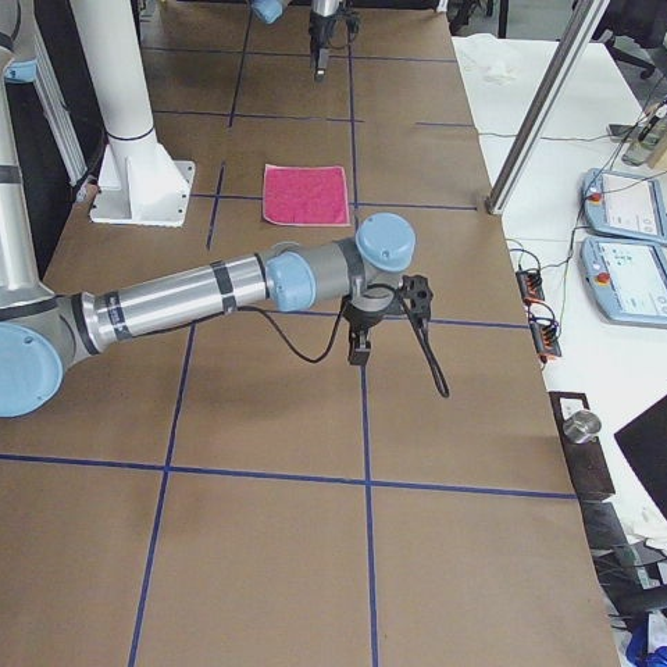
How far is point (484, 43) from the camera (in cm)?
217.8
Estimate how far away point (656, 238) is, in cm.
148.7
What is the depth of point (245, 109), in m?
1.724
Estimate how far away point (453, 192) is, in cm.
149.0
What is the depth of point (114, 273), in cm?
131.1
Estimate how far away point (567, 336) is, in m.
1.328
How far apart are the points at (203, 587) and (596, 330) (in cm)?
116.0
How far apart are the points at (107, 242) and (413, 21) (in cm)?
160.2
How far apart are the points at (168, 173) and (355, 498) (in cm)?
96.9
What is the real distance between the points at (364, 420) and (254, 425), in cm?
23.2
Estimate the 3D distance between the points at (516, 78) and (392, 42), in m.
0.519
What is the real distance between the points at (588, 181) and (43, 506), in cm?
178.5
